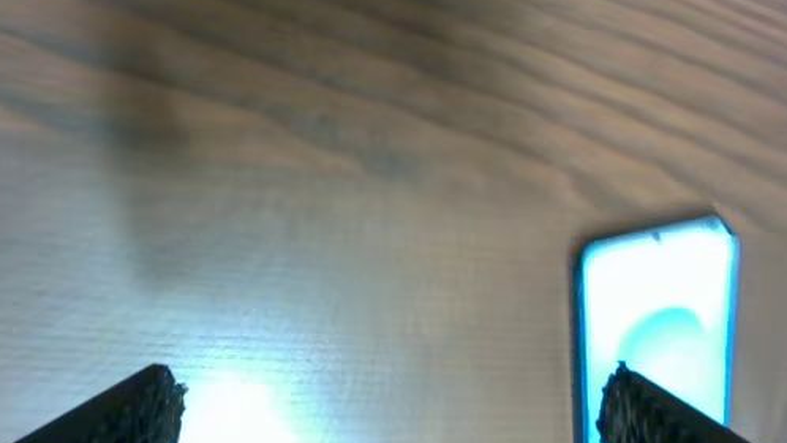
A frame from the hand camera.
Input: Relative to where the hand is now, is the phone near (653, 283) left or right?
Output: Right
Input: How much more must the gripper move forward for its fingers to be level with the phone?
Output: 9.7 centimetres
